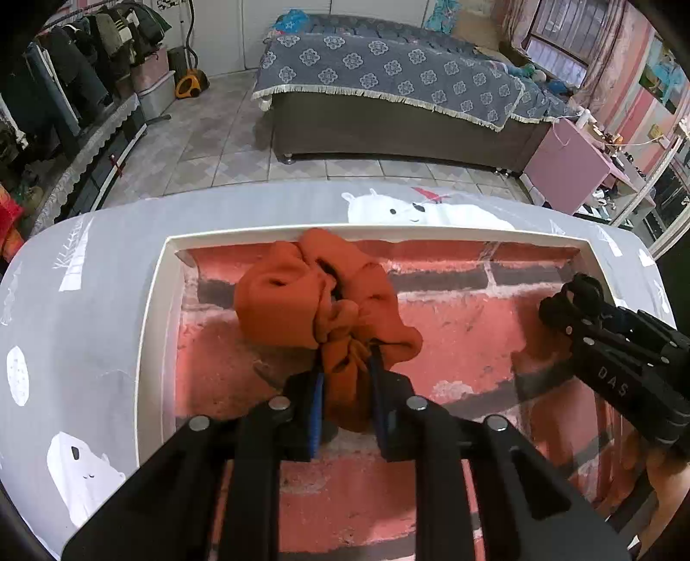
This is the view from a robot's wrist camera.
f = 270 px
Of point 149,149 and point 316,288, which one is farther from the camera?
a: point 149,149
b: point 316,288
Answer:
a: point 149,149
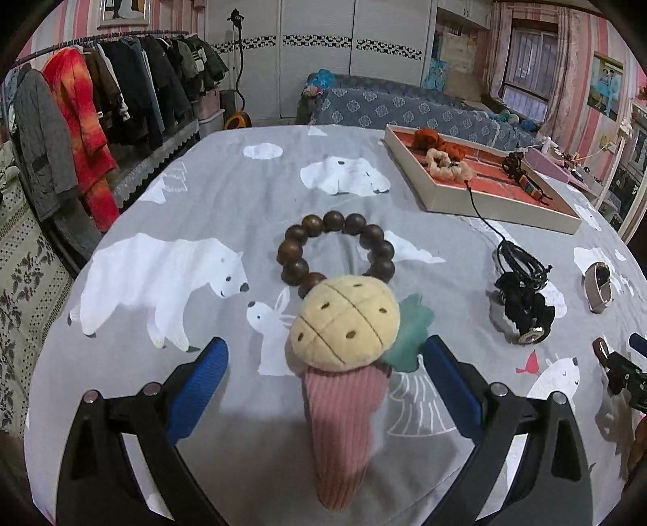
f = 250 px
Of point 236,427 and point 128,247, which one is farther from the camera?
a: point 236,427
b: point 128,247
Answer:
b: point 128,247
